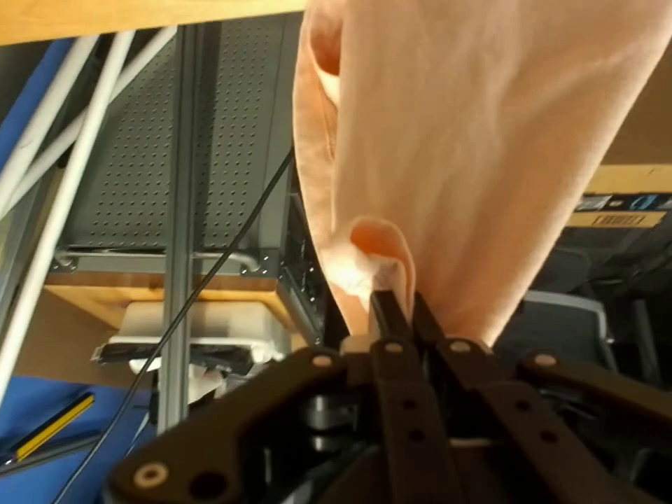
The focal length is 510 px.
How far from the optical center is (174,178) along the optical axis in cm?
100.1

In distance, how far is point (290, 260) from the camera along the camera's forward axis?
1.090 metres

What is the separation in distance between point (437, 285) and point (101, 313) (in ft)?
3.952

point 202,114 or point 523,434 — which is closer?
point 523,434

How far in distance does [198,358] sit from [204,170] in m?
0.407

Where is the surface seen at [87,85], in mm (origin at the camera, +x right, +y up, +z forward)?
(-530, 356, 1064)

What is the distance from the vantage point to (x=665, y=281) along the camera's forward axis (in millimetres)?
2870

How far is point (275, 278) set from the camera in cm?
99.7

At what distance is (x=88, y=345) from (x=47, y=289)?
0.294 meters

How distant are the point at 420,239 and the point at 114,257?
97.0 cm

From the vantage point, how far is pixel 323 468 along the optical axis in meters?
0.121

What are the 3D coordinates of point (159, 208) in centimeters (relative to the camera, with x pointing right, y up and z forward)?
(-36.2, 8.9, 102.9)

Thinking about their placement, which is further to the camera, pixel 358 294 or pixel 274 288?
pixel 274 288

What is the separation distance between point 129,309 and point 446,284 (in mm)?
990

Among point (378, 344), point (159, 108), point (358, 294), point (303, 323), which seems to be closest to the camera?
point (378, 344)

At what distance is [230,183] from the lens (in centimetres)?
110.0

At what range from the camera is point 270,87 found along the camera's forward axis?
120.9cm

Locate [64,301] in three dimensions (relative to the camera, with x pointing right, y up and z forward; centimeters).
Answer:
(-67.4, -12.3, 123.5)

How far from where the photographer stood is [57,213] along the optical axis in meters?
1.039

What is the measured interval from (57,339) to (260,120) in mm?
750

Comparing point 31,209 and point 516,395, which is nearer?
point 516,395

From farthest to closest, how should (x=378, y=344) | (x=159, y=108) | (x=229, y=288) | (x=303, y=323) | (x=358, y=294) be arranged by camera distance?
1. (x=303, y=323)
2. (x=159, y=108)
3. (x=229, y=288)
4. (x=358, y=294)
5. (x=378, y=344)

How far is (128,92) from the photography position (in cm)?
113.4
